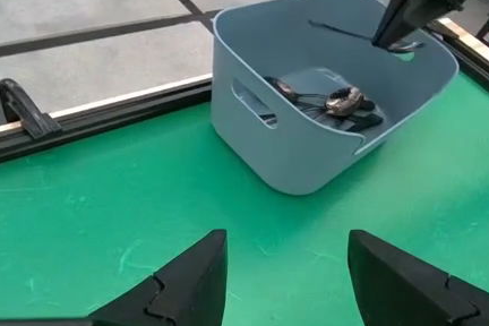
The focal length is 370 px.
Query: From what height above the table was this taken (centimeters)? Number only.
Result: 29.4
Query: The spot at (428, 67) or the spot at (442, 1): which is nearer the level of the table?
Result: spot at (428, 67)
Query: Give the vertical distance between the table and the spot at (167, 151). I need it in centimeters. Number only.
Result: 0.0
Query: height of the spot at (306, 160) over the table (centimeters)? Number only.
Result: 6.7
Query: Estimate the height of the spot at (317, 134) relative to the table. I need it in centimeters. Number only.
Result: 10.4
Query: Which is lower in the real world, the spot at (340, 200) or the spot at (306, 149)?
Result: spot at (340, 200)
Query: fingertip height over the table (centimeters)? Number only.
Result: 20.1
